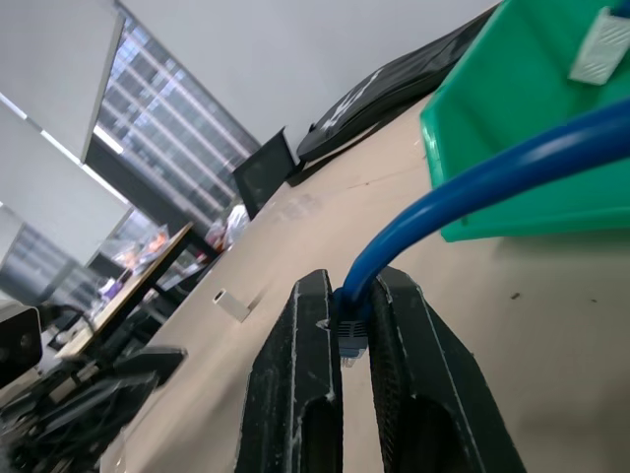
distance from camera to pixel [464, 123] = 19.1 cm
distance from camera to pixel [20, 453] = 19.5 cm
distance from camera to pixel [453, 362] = 6.4 cm
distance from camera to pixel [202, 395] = 31.5 cm
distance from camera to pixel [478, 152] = 19.0 cm
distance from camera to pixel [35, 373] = 22.4 cm
